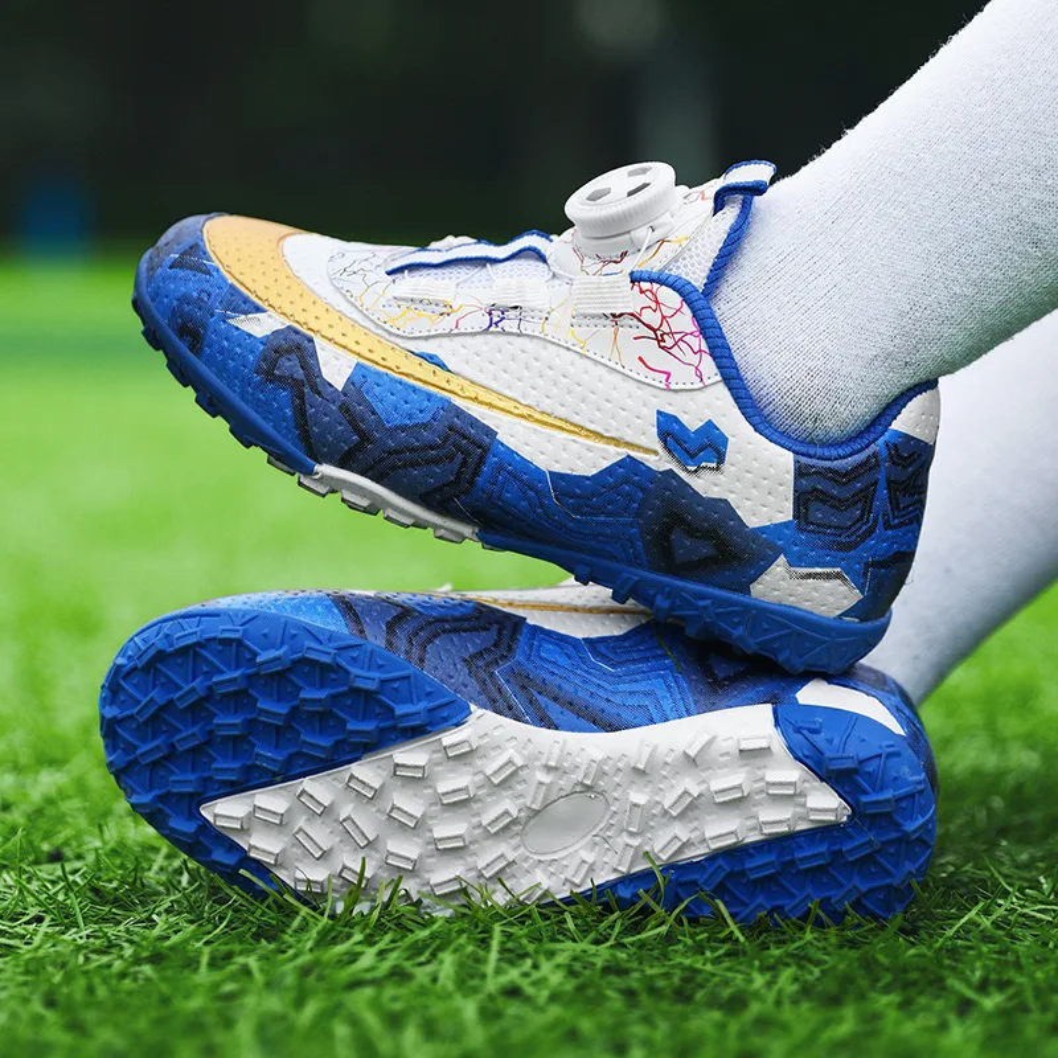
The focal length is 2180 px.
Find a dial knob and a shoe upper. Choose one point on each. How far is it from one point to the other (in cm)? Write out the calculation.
Dial knob: at (624, 206), depth ~ 64.5 cm
Shoe upper: at (552, 388), depth ~ 64.9 cm
Offset across the image ~ 5.8 cm
Depth offset = 64.9 - 64.5 = 0.4 cm
Distance = sqrt(offset across the image**2 + depth offset**2) = sqrt(5.8**2 + 0.4**2) = 5.8 cm
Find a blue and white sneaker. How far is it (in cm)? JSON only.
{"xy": [517, 757], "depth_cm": 62.2}
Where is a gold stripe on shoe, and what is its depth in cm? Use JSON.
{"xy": [325, 323], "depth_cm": 66.2}
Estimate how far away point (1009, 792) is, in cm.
76.4
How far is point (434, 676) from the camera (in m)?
0.626
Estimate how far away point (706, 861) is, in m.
0.623
